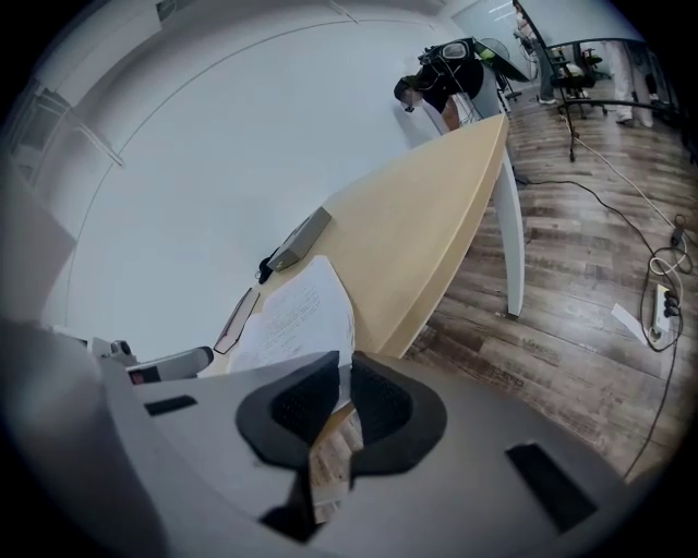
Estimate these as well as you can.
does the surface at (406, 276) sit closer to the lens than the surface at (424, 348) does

Yes.

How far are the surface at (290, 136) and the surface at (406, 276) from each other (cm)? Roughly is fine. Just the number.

121

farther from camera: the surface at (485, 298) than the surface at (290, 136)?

No.

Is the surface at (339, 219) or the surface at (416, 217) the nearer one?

surface at (416, 217)

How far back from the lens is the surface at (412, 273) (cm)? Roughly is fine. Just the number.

13

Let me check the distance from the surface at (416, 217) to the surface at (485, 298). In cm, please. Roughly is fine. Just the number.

83

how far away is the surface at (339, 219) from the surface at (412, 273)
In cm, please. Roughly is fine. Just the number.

32

